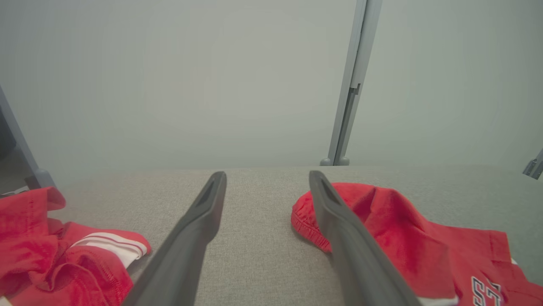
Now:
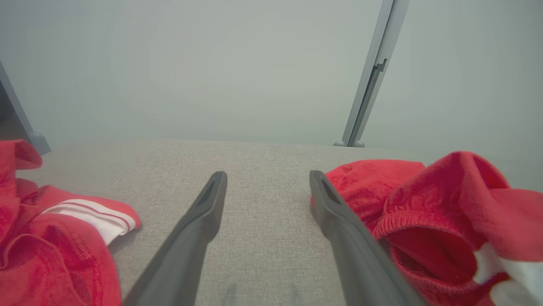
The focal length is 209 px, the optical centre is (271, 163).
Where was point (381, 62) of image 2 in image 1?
[355, 86]
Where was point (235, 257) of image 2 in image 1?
[229, 271]
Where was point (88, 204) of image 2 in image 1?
[108, 236]
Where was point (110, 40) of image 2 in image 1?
[110, 83]
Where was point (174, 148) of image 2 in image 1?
[173, 179]
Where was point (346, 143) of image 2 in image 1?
[332, 161]
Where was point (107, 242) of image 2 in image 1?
[125, 266]
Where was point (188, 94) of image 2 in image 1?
[183, 127]
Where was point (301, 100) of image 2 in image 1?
[287, 125]
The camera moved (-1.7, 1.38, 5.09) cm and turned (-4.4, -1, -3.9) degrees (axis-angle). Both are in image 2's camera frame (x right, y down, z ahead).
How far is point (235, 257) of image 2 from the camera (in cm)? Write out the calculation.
In image 1: (229, 271)
Lens distortion: small
Without the rotation = (229, 271) rotated by (4.4, 1, 3.9) degrees = (228, 248)
Parallax in y = 248 - 257 = -9 px, too small to triangulate
Depth ≈ 18.0 cm
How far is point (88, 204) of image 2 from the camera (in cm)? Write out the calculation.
In image 1: (108, 236)
Lens distortion: too large to triangulate
Depth ≈ 17.4 cm
